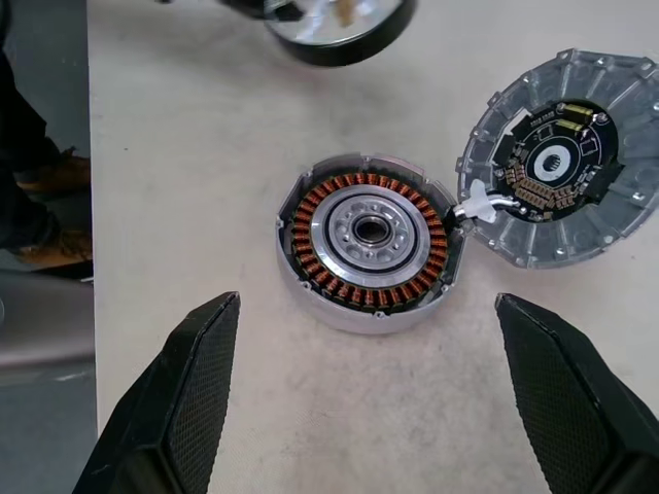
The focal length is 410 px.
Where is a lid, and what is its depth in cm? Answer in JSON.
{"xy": [563, 143], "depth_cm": 16.4}
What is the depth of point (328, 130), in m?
0.26
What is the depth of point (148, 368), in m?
0.07
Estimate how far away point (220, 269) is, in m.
0.20
